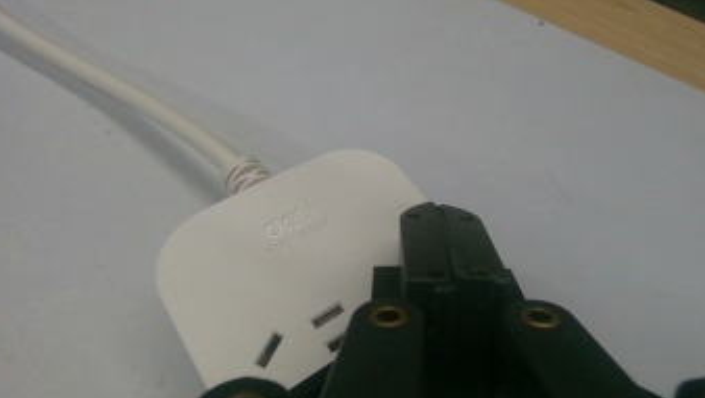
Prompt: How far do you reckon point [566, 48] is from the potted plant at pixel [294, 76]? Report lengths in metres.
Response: Potted plant not visible

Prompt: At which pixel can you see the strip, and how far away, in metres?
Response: [257, 267], 0.093 metres

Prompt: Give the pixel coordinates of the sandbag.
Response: Not visible

